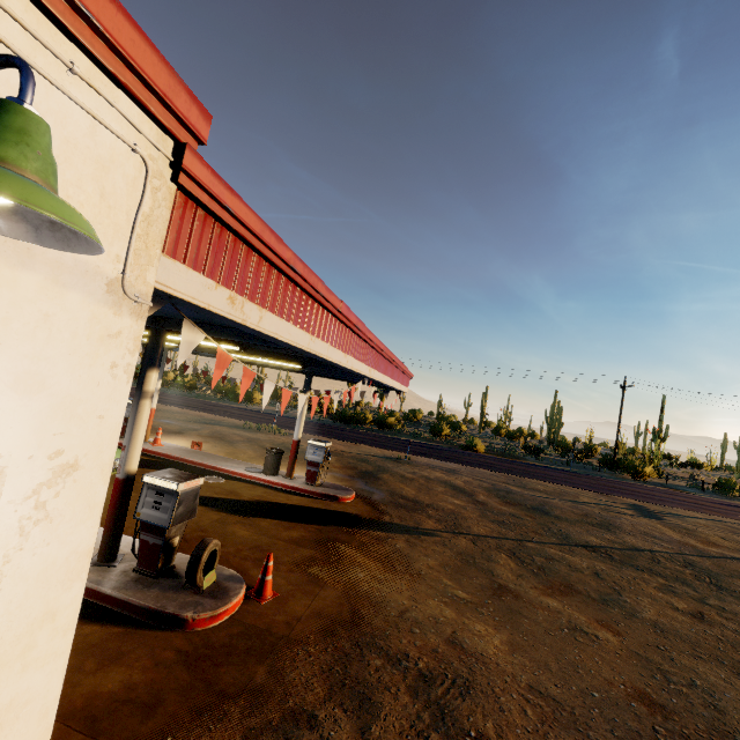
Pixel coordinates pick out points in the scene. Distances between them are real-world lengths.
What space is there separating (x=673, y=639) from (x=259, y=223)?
33.1 ft

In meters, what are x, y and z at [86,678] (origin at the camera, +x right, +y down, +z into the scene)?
(-3.13, 3.40, 4.09)

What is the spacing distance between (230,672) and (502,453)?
31.5m

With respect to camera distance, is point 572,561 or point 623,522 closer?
point 572,561

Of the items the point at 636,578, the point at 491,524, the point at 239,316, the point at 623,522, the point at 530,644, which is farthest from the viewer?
the point at 623,522

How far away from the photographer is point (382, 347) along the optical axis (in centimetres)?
805

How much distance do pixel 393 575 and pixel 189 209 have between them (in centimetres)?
792

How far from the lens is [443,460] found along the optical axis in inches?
880

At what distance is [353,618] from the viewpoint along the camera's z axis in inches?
241

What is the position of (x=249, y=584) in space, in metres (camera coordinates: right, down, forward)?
(-2.12, 3.76, 6.48)

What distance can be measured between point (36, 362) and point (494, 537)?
12153 millimetres

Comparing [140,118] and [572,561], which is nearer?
[140,118]

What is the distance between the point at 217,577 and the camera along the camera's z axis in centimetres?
616

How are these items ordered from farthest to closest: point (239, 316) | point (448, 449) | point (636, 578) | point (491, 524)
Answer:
1. point (448, 449)
2. point (491, 524)
3. point (636, 578)
4. point (239, 316)

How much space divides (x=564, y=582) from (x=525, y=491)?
9.15 metres

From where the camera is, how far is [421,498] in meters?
14.1

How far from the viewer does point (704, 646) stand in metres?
6.98

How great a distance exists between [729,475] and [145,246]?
261 ft

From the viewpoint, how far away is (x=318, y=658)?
5059mm

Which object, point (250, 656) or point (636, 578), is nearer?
point (250, 656)

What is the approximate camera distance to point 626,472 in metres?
32.3

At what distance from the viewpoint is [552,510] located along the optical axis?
15164 mm

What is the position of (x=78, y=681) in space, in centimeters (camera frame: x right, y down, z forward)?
(-317, 339, 402)
